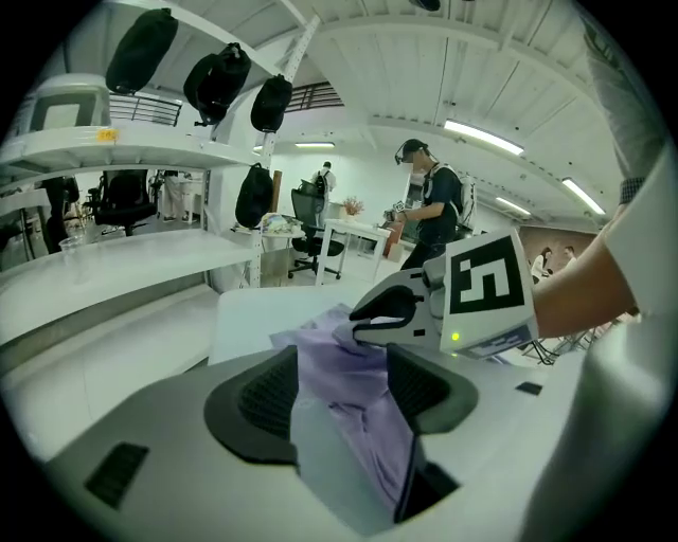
> distance from camera to the purple fabric at [349, 392], in metres? Roughly is fine.
About 0.17 m.
> Which has the larger depth value, the spot at pixel [326, 127] or the spot at pixel [466, 321]?
The spot at pixel [326, 127].
> Check whether the distance from the camera to the spot at pixel [396, 231] exceeds 3 m.
Yes.
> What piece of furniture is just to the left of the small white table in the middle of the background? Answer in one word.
Chair
> I'd like the distance from the camera to the spot at pixel [211, 252]. In metres, please. Roughly is fine.
About 0.58 m.
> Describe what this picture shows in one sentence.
A fisheye view of a bright white workshop where grippers hold a piece of purple cloth over a table, with shelves on the left and people in the background.
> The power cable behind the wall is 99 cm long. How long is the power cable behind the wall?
99 cm
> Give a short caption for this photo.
Grippers handling cloth in a workshop
